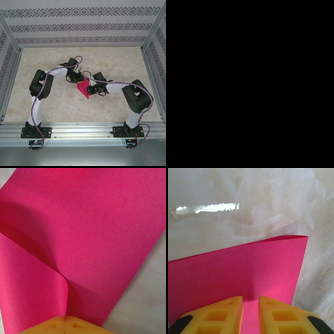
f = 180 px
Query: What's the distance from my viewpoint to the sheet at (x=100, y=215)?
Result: ~9.3 cm
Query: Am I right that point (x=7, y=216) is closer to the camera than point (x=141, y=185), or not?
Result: no
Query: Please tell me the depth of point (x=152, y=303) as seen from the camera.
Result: ~8.4 cm
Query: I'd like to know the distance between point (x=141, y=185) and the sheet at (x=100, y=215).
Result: ~2.3 cm
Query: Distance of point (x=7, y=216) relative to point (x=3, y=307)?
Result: ~5.9 cm
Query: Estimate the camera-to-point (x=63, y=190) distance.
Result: ~10.2 cm
